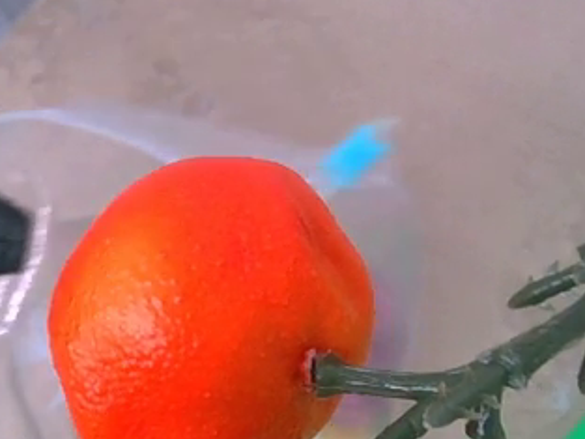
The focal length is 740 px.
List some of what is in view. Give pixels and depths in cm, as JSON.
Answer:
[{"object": "twin orange-red toy fruits", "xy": [204, 318], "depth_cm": 8.8}]

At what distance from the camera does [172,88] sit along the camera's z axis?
575 mm

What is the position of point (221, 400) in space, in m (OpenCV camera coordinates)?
(-0.009, 0.022, 0.088)

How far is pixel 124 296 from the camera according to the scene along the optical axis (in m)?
0.089

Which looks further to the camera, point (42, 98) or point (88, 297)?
point (42, 98)

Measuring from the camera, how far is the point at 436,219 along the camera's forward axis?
478mm

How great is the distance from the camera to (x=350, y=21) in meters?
0.571

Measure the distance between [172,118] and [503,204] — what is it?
0.248 metres

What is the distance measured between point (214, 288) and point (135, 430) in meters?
0.020

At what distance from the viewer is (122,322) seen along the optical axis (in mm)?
89

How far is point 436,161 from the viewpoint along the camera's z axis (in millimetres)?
498

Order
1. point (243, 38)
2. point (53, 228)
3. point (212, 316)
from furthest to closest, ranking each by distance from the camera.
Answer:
point (243, 38)
point (53, 228)
point (212, 316)

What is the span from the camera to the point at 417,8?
1.851 feet

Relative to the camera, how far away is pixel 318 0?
58.7 centimetres

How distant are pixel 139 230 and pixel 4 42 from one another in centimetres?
61.5

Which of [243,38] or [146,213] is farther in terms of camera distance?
[243,38]

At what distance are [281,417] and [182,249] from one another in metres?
0.026

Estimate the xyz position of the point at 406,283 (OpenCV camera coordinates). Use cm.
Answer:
(7.0, 4.0, 46.1)
